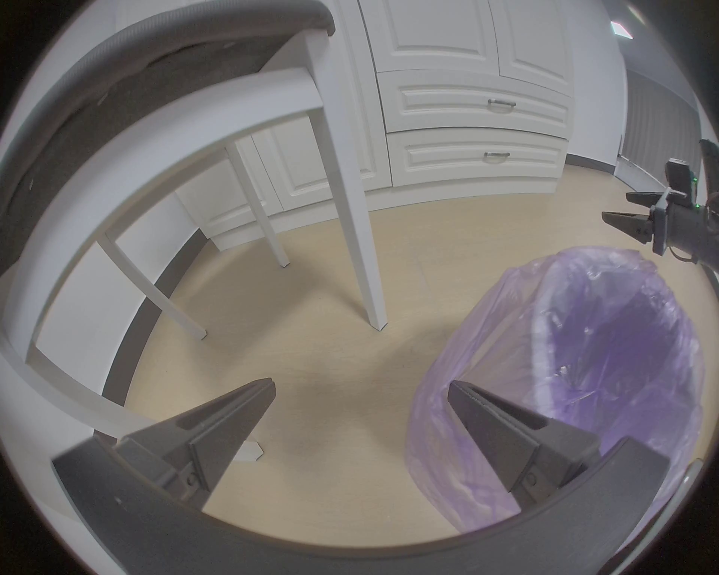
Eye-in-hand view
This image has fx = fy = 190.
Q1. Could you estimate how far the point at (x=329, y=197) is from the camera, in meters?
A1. Estimated at 0.644 m.

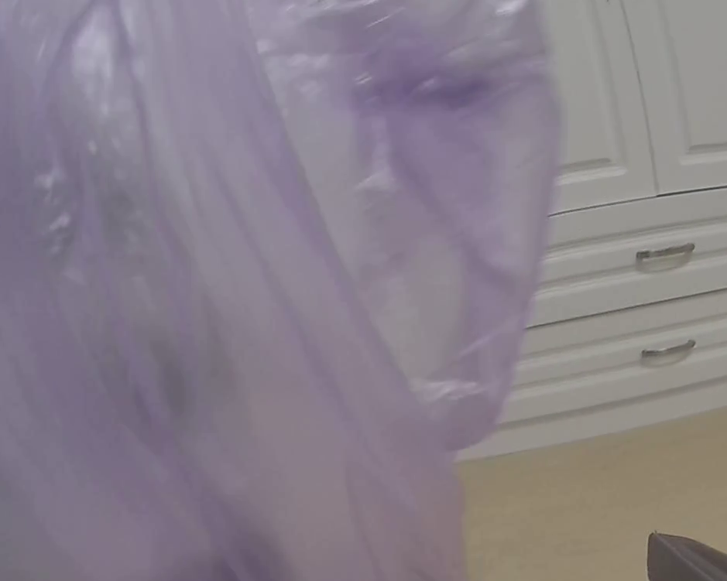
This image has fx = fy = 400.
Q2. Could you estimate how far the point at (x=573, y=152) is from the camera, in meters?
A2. Estimated at 0.573 m.

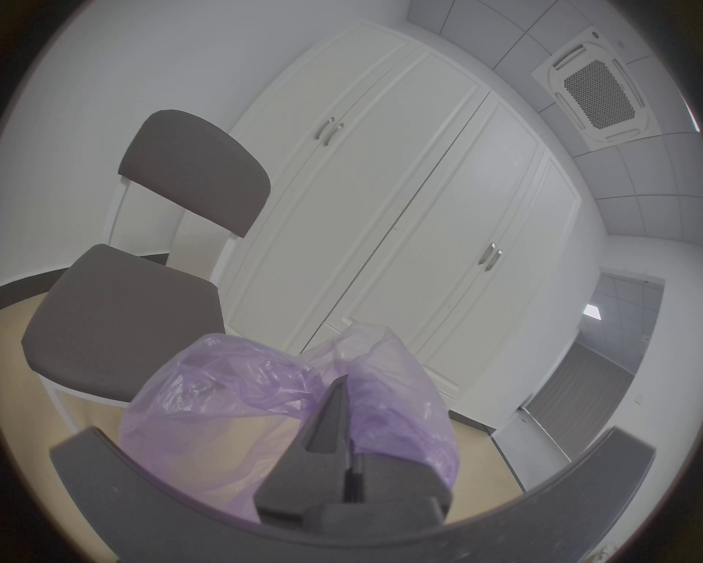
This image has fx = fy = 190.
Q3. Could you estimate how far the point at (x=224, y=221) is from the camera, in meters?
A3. Estimated at 0.431 m.

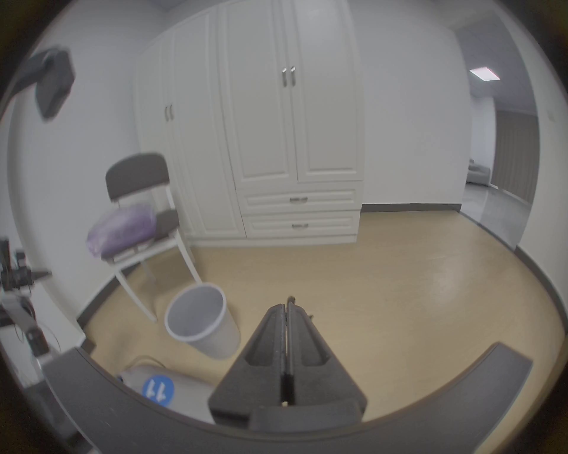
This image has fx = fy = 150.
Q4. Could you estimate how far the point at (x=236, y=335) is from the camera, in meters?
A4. Estimated at 0.503 m.

